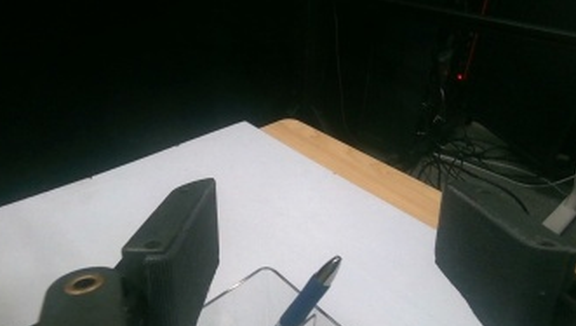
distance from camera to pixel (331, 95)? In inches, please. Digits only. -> 61.7
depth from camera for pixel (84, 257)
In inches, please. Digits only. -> 14.5
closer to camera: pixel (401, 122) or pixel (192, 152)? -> pixel (192, 152)
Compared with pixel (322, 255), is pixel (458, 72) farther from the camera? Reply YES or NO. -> YES.
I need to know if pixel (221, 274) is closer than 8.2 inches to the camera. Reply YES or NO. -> NO.
